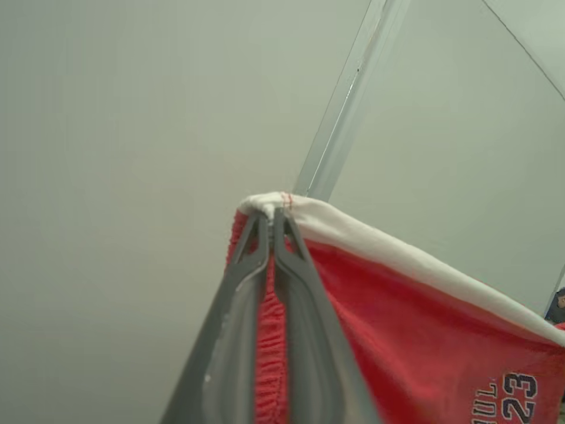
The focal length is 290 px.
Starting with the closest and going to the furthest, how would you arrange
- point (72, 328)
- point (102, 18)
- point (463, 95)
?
1. point (102, 18)
2. point (72, 328)
3. point (463, 95)

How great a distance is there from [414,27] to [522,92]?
15.49 inches

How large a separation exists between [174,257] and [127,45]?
29.4cm

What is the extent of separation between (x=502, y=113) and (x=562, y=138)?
0.32 m

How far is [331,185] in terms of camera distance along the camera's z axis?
21.04 inches

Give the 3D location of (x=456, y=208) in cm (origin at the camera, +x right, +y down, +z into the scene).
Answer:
(40.8, -1.0, 70.1)

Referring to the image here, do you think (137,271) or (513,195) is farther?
(513,195)

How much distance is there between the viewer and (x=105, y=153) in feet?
1.15

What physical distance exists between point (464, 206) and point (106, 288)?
76.3cm

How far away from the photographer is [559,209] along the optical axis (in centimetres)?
92.5

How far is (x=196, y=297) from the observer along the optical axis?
1.501 ft

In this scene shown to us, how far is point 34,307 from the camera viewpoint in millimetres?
350

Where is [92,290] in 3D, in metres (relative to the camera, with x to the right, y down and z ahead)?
(-0.264, 0.109, 0.380)

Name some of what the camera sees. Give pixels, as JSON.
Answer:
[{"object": "red garment", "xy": [414, 306]}]

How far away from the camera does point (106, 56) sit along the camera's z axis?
1.069 ft

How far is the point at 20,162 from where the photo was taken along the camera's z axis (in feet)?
1.01

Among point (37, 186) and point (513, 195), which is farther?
point (513, 195)

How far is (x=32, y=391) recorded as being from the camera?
0.37m
